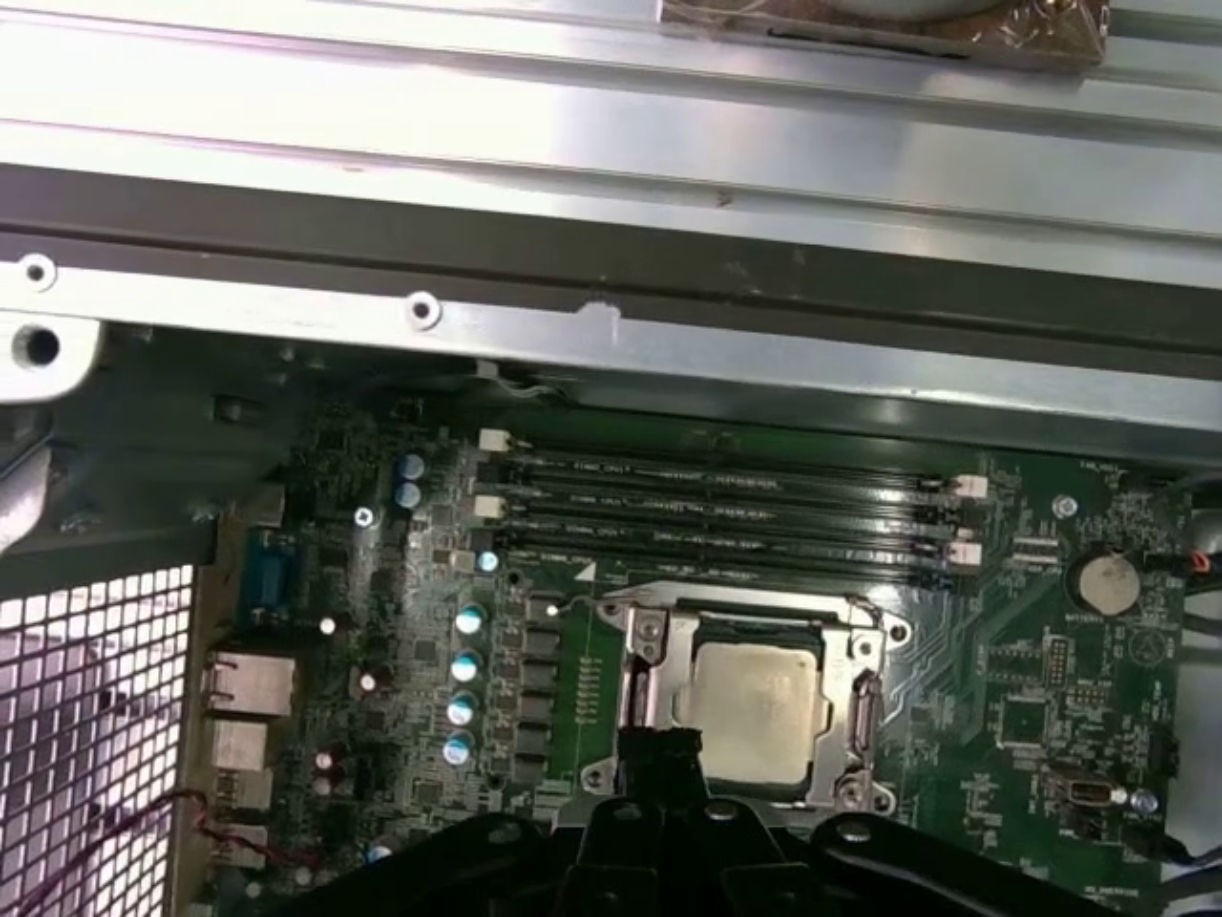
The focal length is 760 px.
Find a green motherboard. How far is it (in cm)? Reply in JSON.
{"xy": [485, 553], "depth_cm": 23.7}
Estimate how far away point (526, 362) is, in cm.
10.0
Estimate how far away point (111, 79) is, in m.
0.27
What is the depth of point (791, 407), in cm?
21.7
